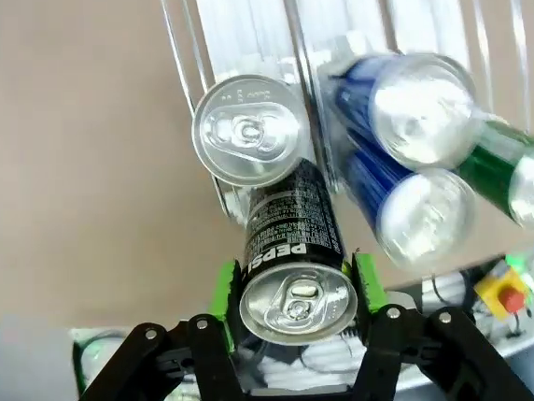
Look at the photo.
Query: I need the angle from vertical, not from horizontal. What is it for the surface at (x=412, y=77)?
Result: 77°
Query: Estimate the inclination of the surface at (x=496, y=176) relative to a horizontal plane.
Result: 87°
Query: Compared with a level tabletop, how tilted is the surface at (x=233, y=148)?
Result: 2°
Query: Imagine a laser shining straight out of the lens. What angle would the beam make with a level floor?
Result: 66°
